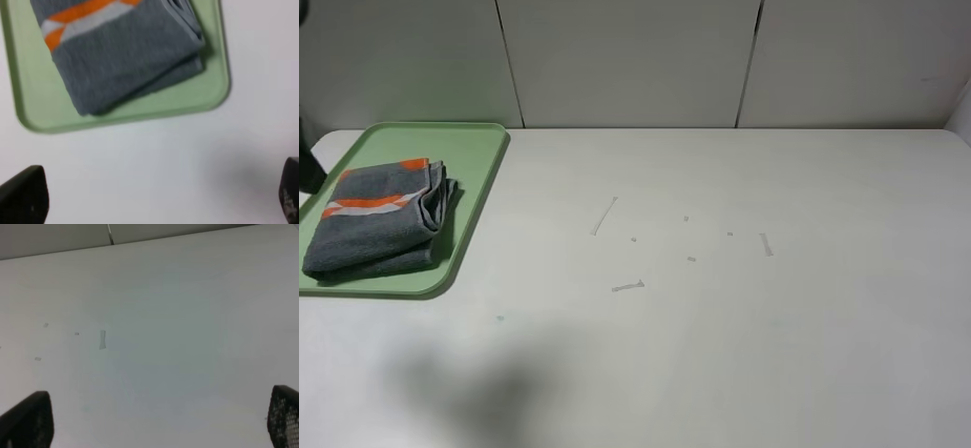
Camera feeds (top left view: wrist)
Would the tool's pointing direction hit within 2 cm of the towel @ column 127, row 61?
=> No
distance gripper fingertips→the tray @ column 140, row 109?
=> Close to 23.6 cm.
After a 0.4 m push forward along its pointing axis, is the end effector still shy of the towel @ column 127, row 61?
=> No
